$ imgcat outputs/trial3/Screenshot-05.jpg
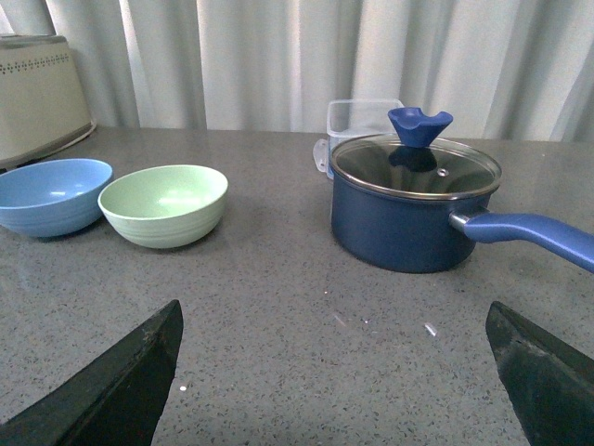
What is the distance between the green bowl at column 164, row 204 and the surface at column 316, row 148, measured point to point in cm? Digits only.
30.1
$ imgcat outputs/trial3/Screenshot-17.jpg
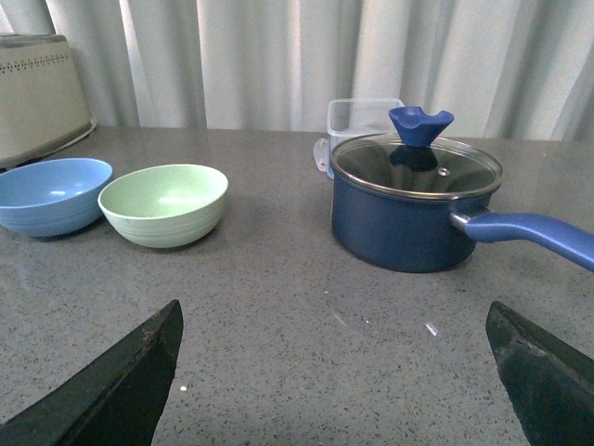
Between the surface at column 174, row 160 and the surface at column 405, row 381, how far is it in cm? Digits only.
52.0
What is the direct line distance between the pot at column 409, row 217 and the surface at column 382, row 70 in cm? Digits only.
45.7
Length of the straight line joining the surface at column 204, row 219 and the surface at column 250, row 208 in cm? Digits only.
10.6
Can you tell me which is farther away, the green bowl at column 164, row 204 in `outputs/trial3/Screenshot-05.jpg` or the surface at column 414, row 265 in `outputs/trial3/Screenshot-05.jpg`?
green bowl at column 164, row 204 in `outputs/trial3/Screenshot-05.jpg`
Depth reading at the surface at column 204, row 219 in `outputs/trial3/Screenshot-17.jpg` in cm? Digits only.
37.8
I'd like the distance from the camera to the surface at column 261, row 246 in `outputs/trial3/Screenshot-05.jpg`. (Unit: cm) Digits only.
40.3
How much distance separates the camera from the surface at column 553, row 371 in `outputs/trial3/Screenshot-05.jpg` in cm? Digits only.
7.7
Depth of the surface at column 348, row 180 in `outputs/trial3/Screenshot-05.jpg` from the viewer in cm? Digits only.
34.7
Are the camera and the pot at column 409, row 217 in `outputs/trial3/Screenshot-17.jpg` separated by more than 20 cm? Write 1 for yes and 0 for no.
1
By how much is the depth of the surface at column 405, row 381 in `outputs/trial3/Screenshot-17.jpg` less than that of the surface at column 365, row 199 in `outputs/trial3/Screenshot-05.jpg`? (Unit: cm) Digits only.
8.3
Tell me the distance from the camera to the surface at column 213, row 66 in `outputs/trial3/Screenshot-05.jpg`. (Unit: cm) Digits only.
71.0
